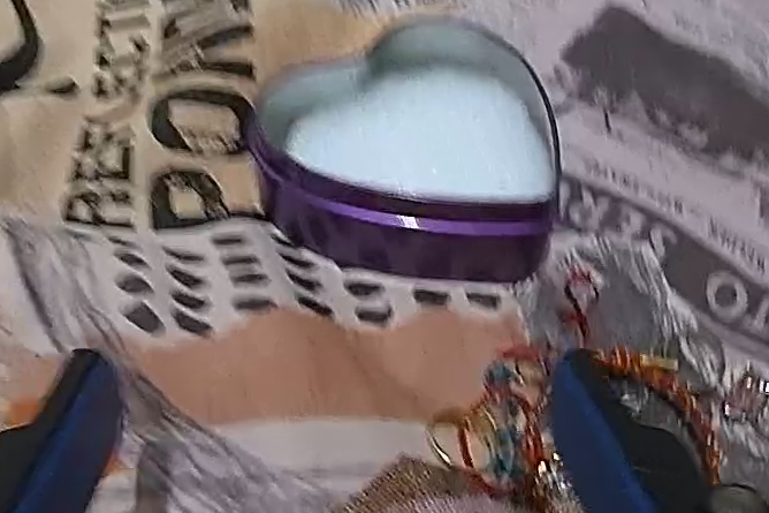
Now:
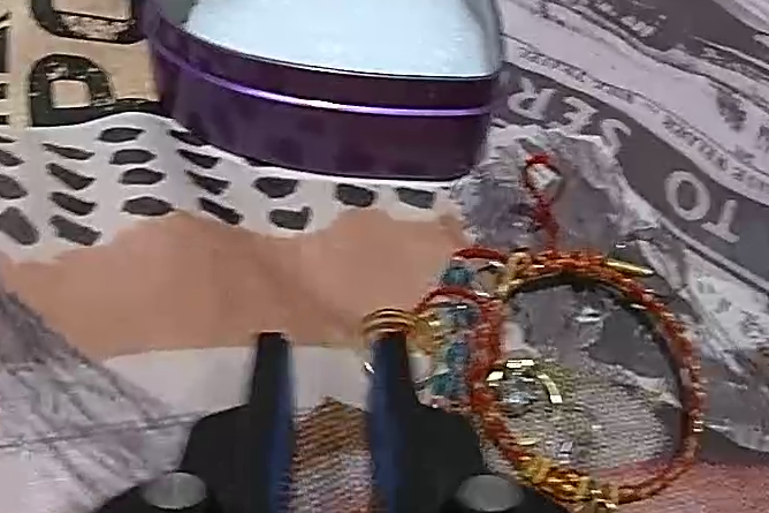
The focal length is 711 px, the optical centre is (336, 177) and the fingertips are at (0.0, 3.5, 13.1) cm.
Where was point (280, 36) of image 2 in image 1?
[368, 158]
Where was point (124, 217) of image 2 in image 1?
[234, 312]
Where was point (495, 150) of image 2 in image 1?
[555, 256]
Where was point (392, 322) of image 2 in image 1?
[456, 406]
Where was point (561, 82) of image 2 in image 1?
[616, 193]
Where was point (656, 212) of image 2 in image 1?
[696, 312]
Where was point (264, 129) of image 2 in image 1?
[354, 239]
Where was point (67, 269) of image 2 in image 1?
[187, 354]
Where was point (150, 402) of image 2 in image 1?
[251, 461]
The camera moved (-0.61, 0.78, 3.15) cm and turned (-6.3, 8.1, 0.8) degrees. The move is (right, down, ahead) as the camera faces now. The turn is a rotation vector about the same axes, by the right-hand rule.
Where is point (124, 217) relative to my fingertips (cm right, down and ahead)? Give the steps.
Same point in image 1: (234, 312)
Lens distortion: too large to triangulate
Depth ≈ 15.4 cm
Right of the camera = (x − centre x) × depth / focal length = (124 − 336) × 15.4 / 711 = -4.6 cm
Down from the camera = (y − centre y) × depth / focal length = (217 − 177) × 15.4 / 711 = 0.9 cm
From the fingertips = (right, down, depth) − fingertips = (-4.6, 0.9, 15.4) − (0.0, 3.5, 13.1) = (-4.6, -2.6, 2.3) cm
Would closing now pinch that exact spot? no
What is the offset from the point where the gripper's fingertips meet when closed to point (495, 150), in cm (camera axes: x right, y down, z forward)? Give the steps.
Same point in image 1: (555, 256)
Lens distortion: too large to triangulate
Depth ≈ 19.7 cm
Right of the camera = (x − centre x) × depth / focal length = (495 − 336) × 19.7 / 711 = 4.4 cm
Down from the camera = (y − centre y) × depth / focal length = (150 − 177) × 19.7 / 711 = -0.7 cm
From the fingertips = (right, down, depth) − fingertips = (4.4, -0.7, 19.7) − (0.0, 3.5, 13.1) = (4.4, -4.2, 6.6) cm
Would closing now pinch that exact spot? no
